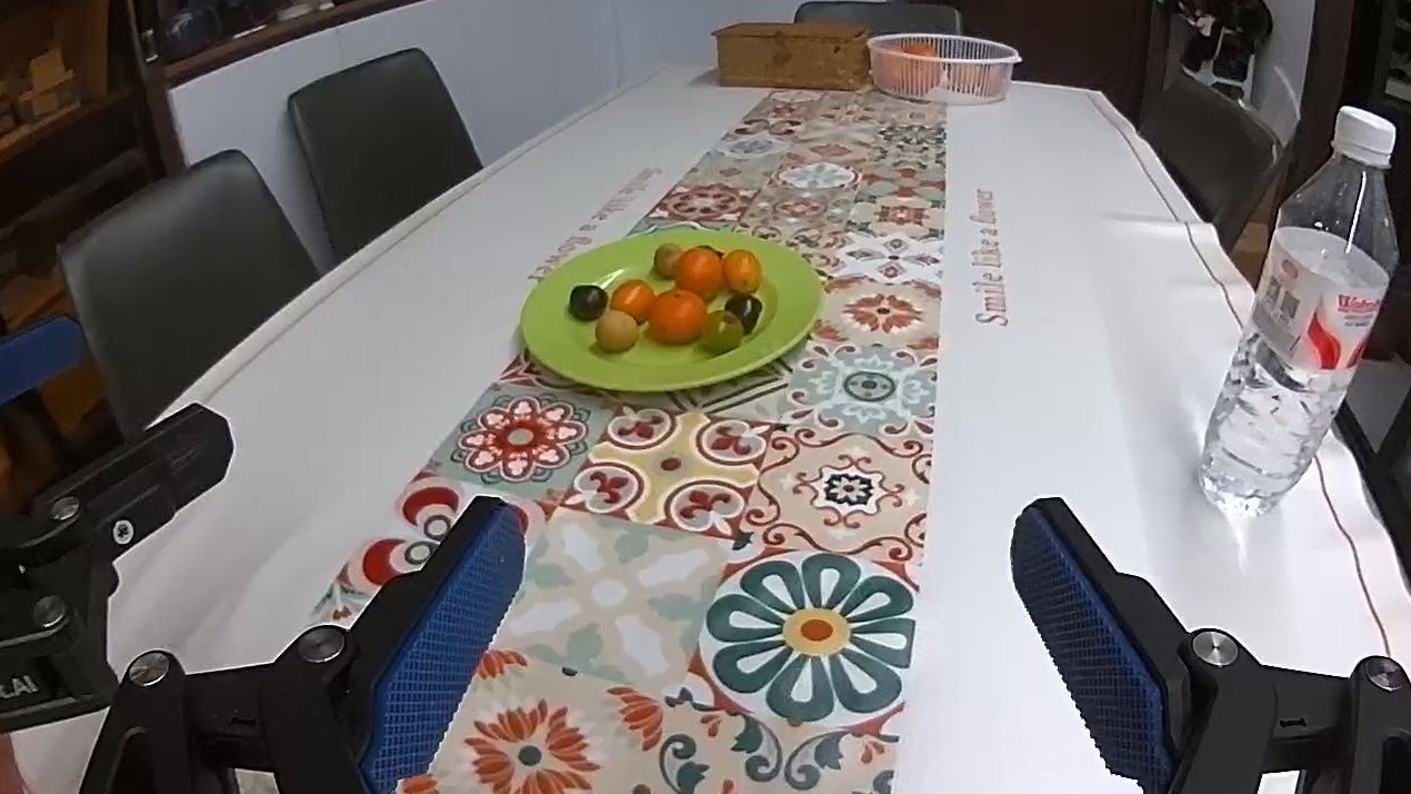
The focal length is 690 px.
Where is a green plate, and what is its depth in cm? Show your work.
Location: (563, 341)
Edge pixels: (520, 325), (821, 295)
Apparent size = √((821 - 520)² + (325 - 295)²) = 302 px
Actual size ≈ 21.7 cm
Depth = focal length · actual size / apparent size = 690 · 21.7 / 302 = 49.6 cm
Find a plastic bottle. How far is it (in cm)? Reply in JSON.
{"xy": [1334, 251], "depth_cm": 23.0}
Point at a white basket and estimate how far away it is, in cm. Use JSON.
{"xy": [914, 66], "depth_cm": 101.6}
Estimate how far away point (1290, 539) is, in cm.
28.7
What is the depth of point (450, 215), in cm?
71.4
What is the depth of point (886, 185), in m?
0.725
